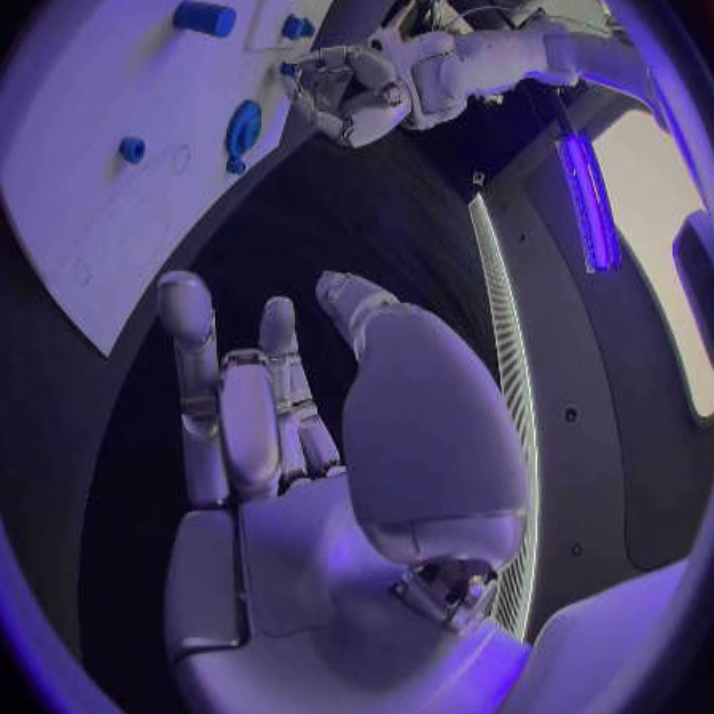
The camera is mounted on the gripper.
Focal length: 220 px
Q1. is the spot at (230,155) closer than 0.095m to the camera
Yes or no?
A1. no

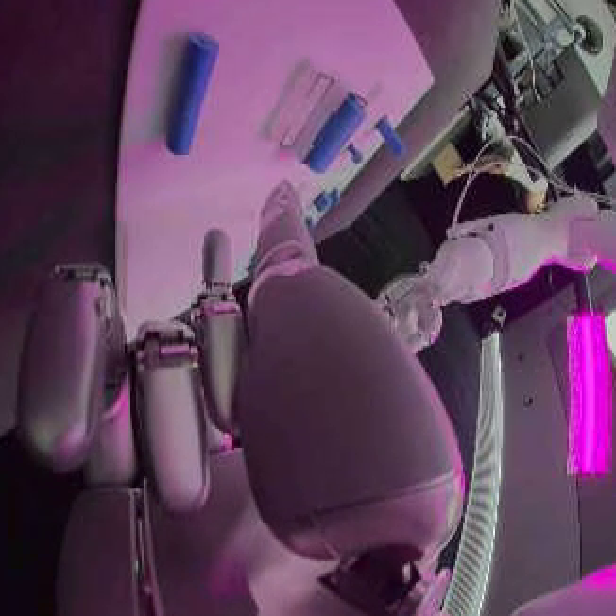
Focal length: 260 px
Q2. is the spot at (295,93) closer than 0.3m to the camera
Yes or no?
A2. yes

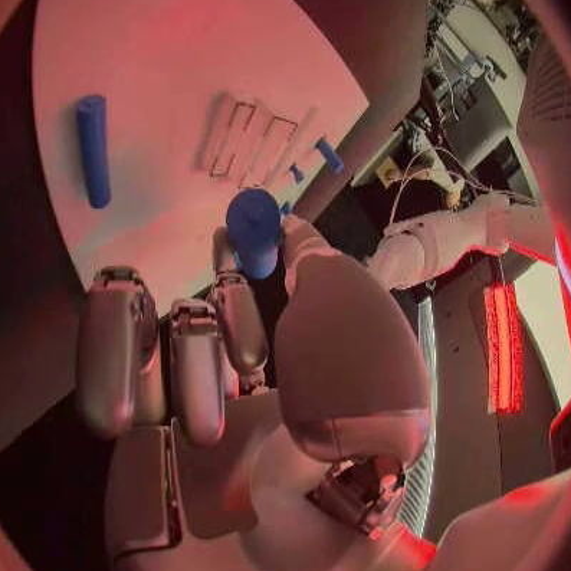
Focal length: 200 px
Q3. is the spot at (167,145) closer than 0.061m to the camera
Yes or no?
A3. no

